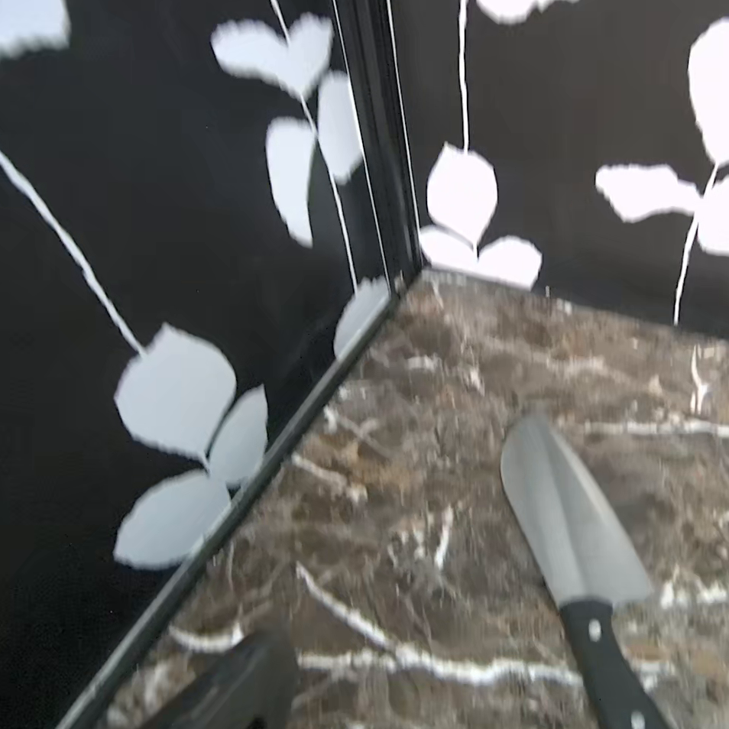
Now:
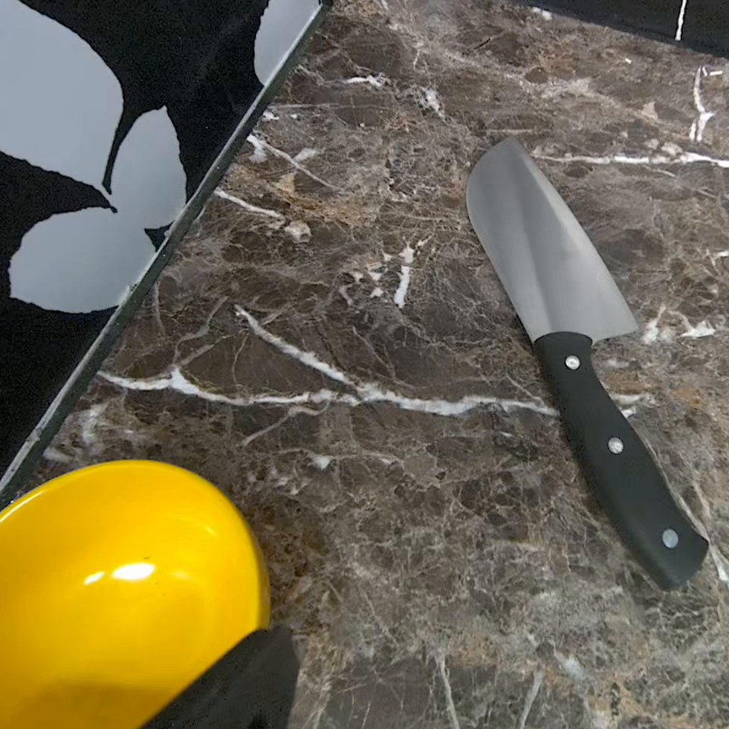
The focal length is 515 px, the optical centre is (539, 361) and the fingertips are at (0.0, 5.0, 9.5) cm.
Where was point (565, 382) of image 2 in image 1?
[588, 651]
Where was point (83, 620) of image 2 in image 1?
out of view
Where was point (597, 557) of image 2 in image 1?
out of view
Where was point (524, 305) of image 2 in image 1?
[550, 569]
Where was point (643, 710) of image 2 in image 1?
out of view
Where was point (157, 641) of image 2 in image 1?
out of view
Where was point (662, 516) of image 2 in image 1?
out of view
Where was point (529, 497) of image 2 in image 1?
out of view
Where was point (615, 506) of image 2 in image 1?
out of view
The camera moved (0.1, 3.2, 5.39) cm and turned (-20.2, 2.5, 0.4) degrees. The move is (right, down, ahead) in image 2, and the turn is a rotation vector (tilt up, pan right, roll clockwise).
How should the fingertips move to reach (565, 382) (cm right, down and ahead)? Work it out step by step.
Match in image 1: (588, 651)
Lens distortion: small, but non-square pixels can throw off triangulation
Depth ≈ 26.8 cm
Right of the camera = (x − centre x) × depth / focal length = (565 − 539) × 26.8 / 515 = 1.4 cm
Down from the camera = (y − centre y) × depth / focal length = (382 − 361) × 26.8 / 515 = 1.1 cm
Offset = (right, down, depth) − fingertips = (1.4, 1.1, 26.8) − (0.0, 5.0, 9.5) = (1.4, -3.9, 17.3) cm
Would the fingertips close on that exact spot? no
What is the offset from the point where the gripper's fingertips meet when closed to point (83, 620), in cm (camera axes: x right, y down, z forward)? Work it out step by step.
Match in image 1: out of view, so can't triangulate
Depth ≈ 21.1 cm
Right of the camera ≈ -18.8 cm
Down from the camera ≈ 10.0 cm
Offset = (right, down, depth) − fingertips = (-18.8, 10.0, 21.1) − (0.0, 5.0, 9.5) = (-18.8, 5.0, 11.6) cm
Would the fingertips close on that exact spot? no
